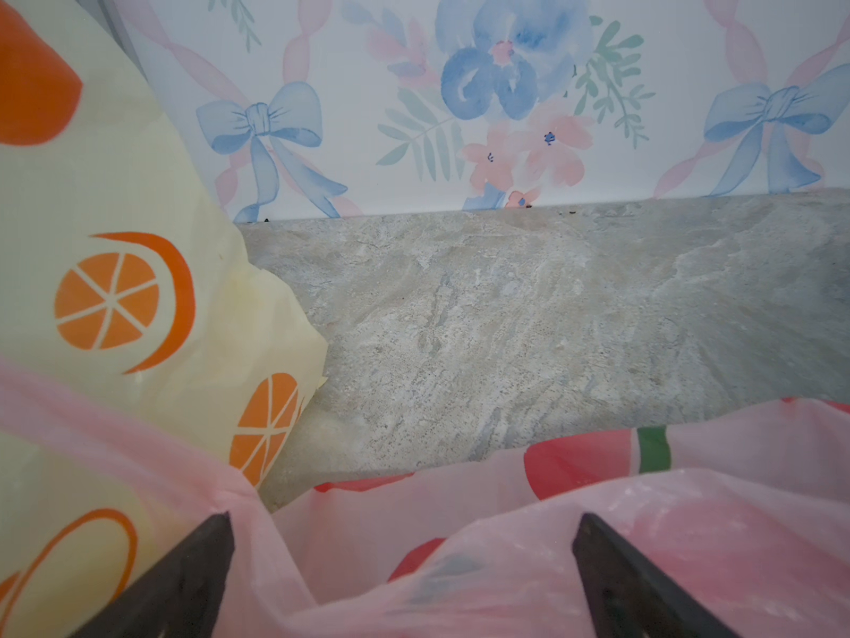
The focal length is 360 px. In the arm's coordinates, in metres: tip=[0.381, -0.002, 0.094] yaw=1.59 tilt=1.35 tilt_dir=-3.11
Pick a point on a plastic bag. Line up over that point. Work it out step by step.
Plastic bag: pixel (123, 267)
Going straight down, the gripper lands at: (421, 620)
Gap right in the picture ≈ -0.095 m
Gap up in the picture ≈ 0.067 m
Picture right, in the arm's axes = (cos(yaw), sin(yaw)) = (cos(1.59), sin(1.59)) = (-0.019, 1.000)
Picture up, in the arm's axes = (-sin(yaw), cos(yaw)) = (-1.000, -0.019)
Move = gap right * picture right + gap up * picture up = -0.095 * (-0.019, 1.000) + 0.067 * (-1.000, -0.019) = (-0.065, -0.096) m
Goal = tip + move = (0.381, -0.002) + (-0.065, -0.096) = (0.316, -0.098) m
Distance to move = sqrt((-0.065)^2 + (-0.096)^2) = 0.116 m
Lined up before the move (within 0.02 m)? 0.116 >= 0.02, so no
